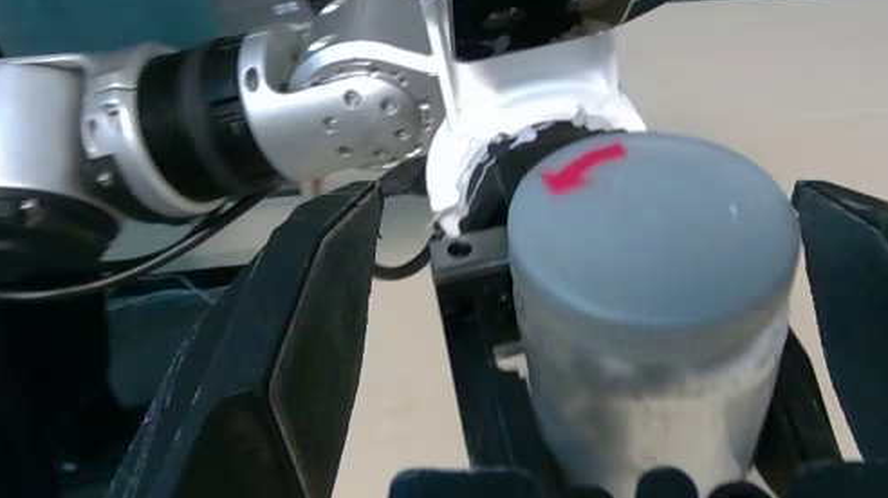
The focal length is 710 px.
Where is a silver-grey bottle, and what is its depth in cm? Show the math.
Position in the image: (656, 401)
Opposite edges: (520, 329), (790, 301)
Size in the image = √((790 - 520)² + (329 - 301)²) = 271 px
Real size ≈ 4.4 cm
Distance = focal length · real size / size in the image = 710 · 4.4 / 271 = 11.5 cm
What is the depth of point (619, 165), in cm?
13.2
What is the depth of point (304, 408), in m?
0.085
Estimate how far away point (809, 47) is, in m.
0.630
